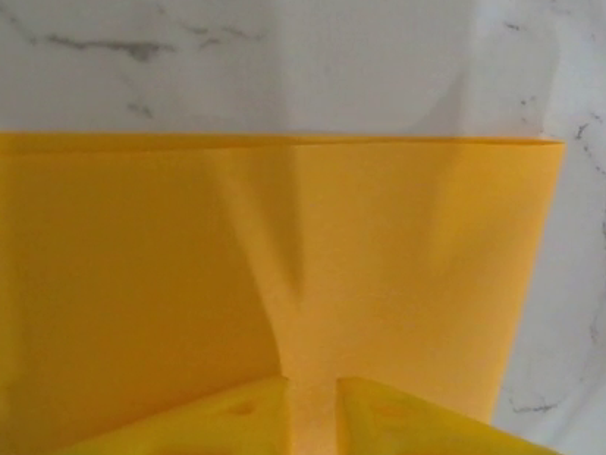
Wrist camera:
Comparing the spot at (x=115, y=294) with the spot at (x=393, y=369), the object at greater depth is the spot at (x=393, y=369).
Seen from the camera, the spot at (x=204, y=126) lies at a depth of 69 mm.
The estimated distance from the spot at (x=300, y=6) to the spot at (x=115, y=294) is 42 mm.
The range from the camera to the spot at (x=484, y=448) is 68 mm.
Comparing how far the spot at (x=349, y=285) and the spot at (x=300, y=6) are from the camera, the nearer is the spot at (x=300, y=6).
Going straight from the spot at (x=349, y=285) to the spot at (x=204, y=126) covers 35 mm.
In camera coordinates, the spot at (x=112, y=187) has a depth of 65 mm.
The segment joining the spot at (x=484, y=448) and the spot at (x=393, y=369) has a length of 36 mm.
